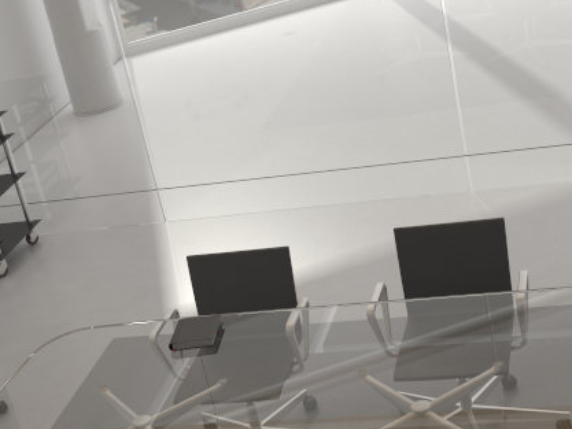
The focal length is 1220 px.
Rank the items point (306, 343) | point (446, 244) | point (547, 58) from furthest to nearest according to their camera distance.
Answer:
point (547, 58), point (446, 244), point (306, 343)

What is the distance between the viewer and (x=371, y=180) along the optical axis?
23.2 ft

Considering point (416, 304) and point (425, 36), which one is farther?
point (425, 36)

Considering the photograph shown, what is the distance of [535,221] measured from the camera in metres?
6.40

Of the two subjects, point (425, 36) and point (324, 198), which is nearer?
point (425, 36)

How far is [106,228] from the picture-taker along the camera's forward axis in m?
7.60

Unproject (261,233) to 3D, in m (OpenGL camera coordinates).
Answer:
(-0.14, -0.11, -7.01)

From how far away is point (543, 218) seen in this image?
6412 millimetres

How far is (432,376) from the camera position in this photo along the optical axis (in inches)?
147

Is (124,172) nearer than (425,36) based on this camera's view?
No

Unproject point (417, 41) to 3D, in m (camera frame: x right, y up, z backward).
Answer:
(0.72, 0.94, -6.67)

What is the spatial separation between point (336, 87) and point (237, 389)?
10.7ft

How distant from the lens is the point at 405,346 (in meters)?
3.95

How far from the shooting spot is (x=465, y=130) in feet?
22.4

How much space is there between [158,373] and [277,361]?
0.42 metres

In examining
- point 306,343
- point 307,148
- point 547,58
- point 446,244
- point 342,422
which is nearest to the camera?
point 342,422

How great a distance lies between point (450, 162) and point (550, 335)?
316 cm

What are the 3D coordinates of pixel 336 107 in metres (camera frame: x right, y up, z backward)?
(0.29, 0.61, -6.93)

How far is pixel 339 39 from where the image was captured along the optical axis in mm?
6760

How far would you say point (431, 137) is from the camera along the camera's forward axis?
6.88m

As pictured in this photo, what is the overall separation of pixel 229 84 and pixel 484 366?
363 centimetres

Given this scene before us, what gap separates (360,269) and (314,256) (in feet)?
1.15

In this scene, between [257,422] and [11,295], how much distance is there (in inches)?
139
